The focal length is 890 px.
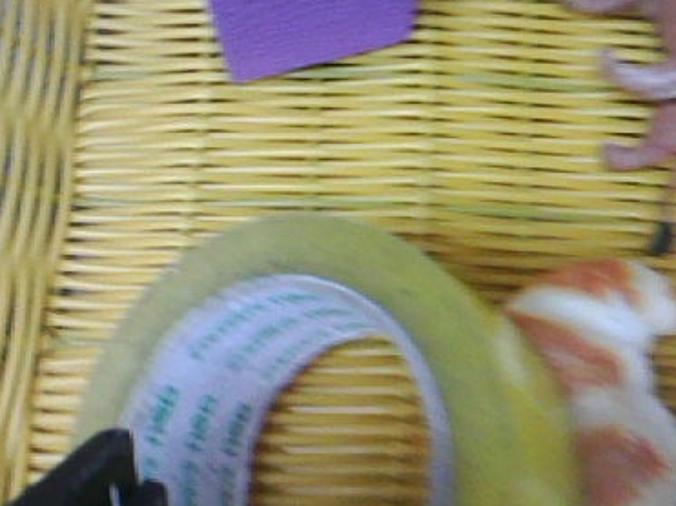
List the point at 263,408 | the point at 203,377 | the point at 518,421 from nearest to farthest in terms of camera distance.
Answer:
the point at 518,421 → the point at 203,377 → the point at 263,408

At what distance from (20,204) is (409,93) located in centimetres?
12.0

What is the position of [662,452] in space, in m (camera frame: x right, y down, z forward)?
(0.077, 0.048, 0.211)

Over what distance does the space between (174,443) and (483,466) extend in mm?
81

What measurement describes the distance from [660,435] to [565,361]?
2.8 centimetres

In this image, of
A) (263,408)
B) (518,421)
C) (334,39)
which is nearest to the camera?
(518,421)

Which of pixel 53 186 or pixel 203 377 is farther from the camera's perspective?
pixel 53 186

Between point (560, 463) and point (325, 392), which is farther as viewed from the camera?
point (325, 392)

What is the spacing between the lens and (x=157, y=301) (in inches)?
8.62

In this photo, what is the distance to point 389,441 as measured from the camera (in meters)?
0.26

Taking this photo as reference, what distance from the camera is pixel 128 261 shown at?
10.72 inches

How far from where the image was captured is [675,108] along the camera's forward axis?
0.884 ft

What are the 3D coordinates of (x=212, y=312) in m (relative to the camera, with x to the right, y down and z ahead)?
(-0.029, 0.014, 0.212)

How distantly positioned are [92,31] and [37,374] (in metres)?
0.11

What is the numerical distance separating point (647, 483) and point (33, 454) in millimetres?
165

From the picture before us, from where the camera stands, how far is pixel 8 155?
26.3 centimetres

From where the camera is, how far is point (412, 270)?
0.634 feet

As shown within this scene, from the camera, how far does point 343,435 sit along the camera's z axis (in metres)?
0.26

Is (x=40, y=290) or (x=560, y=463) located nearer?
(x=560, y=463)

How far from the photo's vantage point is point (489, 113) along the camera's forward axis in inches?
11.11

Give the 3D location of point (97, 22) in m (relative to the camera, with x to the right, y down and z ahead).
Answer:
(-0.075, -0.073, 0.289)

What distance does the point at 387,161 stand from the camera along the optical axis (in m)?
0.28

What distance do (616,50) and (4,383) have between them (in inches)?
8.30
